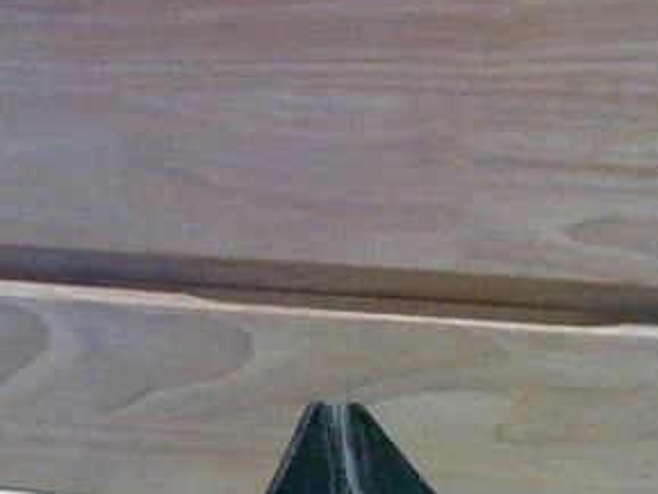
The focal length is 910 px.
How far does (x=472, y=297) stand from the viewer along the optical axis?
40.3 cm

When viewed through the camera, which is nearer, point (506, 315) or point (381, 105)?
point (381, 105)

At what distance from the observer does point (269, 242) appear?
0.384 metres

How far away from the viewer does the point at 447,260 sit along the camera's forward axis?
0.385 meters

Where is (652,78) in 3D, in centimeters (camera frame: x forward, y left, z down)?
(33.7, -11.7, -6.1)

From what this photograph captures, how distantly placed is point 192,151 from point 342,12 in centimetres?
8.3

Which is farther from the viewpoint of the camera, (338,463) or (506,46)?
(506,46)

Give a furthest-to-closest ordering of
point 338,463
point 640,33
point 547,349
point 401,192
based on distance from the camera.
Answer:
point 547,349
point 401,192
point 640,33
point 338,463

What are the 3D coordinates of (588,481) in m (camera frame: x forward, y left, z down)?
(0.452, -0.125, 0.114)

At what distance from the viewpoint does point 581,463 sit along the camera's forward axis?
44.6cm

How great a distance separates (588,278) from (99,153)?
209 mm

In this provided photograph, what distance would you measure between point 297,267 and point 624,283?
0.451 ft

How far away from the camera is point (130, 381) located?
1.424ft

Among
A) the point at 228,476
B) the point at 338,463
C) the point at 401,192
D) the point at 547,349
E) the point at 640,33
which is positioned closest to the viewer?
the point at 338,463

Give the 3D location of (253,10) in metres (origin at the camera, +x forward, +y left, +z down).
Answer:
(0.329, 0.028, -0.087)

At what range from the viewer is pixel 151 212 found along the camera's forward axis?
0.379 meters

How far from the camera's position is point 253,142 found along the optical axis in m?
0.359

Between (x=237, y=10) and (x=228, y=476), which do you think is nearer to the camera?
(x=237, y=10)

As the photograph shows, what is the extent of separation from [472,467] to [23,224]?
243mm

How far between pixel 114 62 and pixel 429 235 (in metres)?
0.145

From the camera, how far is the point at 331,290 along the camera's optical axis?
16.08 inches

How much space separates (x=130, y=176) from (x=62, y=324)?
0.091 meters

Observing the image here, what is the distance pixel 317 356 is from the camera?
1.373 feet
